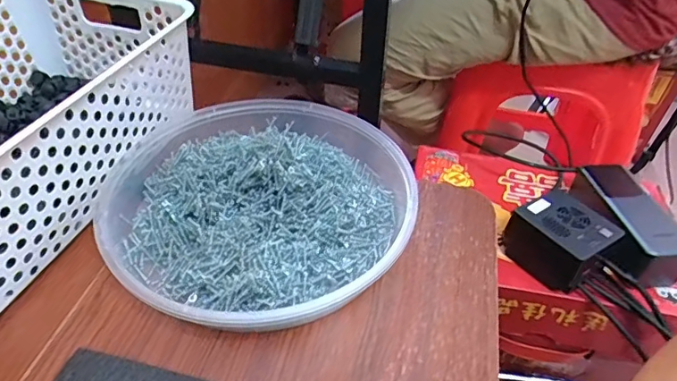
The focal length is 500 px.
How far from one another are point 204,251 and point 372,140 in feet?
0.58

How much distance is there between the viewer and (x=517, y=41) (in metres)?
0.71

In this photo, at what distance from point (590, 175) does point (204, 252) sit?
1.255 feet

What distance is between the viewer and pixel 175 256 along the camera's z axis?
365mm

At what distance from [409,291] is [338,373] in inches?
3.33

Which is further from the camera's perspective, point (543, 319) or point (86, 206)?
point (543, 319)

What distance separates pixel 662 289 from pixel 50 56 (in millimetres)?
644

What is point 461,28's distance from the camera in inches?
28.03

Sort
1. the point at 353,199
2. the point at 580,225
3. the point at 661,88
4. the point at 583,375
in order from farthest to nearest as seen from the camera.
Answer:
the point at 661,88 > the point at 583,375 > the point at 580,225 > the point at 353,199

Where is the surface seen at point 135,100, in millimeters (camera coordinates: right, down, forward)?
(-163, -72, 396)

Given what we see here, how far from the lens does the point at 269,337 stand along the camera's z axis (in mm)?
327

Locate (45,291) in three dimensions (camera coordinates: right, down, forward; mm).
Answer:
(-208, 71, 352)

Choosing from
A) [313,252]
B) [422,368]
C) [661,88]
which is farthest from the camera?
[661,88]

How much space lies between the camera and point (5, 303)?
33.4 centimetres

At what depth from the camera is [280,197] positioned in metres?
0.39

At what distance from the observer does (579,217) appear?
1.519ft

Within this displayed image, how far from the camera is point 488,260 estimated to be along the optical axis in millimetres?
384

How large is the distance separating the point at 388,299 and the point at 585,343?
245 mm

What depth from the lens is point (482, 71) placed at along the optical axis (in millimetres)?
782

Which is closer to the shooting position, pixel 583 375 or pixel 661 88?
pixel 583 375

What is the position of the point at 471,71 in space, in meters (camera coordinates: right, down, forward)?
(0.213, -0.190, 0.795)

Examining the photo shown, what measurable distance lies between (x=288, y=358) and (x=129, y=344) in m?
0.10

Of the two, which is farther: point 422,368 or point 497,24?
point 497,24
